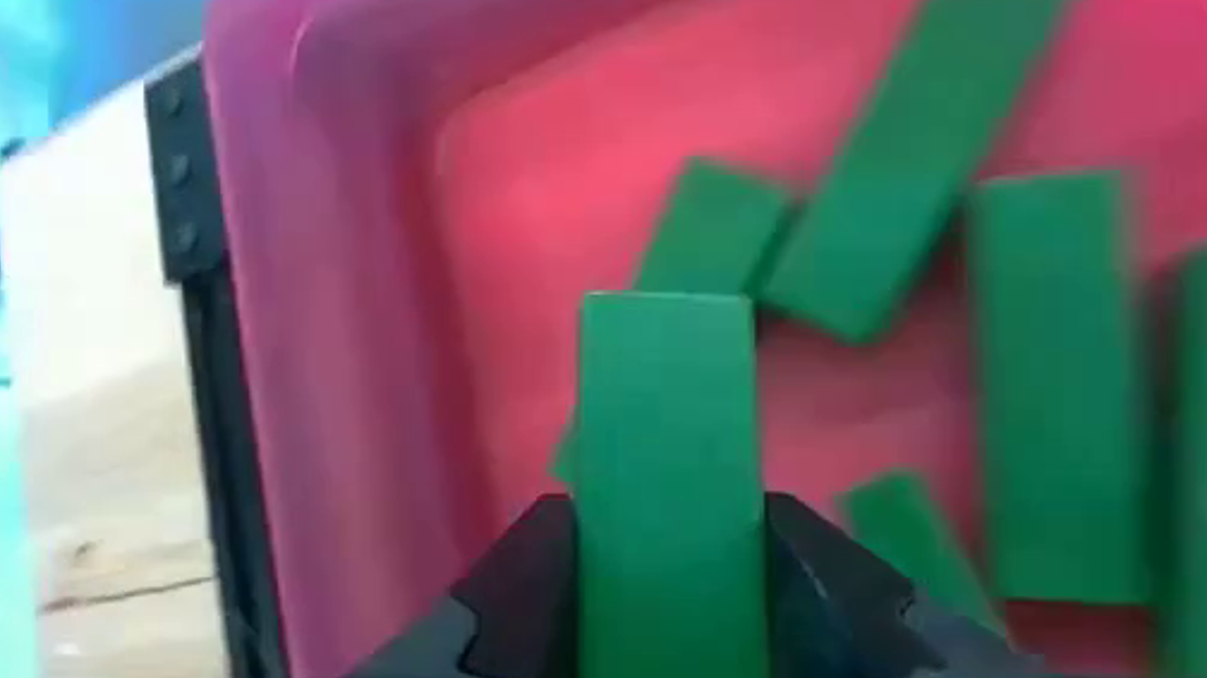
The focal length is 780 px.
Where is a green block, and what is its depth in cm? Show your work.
Location: (853, 252)
Edge pixels: (865, 114), (971, 175)
Span in pixels = √((971 − 865)² + (175 − 114)²) = 122 px
Actual span ≈ 2.3 cm
Distance from the camera = focal length × actual span ÷ span in pixels = 780 × 2.3 ÷ 122 = 14.7 cm
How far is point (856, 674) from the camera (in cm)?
6.7
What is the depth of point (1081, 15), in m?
0.15
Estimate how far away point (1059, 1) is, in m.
0.14
